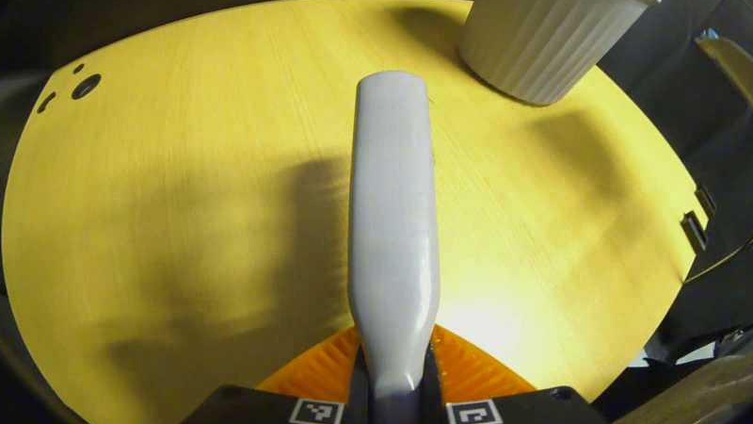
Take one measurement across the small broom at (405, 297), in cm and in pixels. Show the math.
True size: about 3.1 cm
Endpoints: (349, 297), (439, 297)
Size in pixels = 439 - 349 = 90 px
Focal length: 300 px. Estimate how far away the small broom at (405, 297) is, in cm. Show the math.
Depth = focal length * true size / size in pixels = 300 * 3.1 / 90 = 10.3 cm
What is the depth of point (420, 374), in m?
0.091
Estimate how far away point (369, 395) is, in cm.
8.7
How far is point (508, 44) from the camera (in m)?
0.250
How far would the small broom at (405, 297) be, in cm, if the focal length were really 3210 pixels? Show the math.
Depth = focal length * true size / size in pixels = 3210 * 3.1 / 90 = 110.6 cm
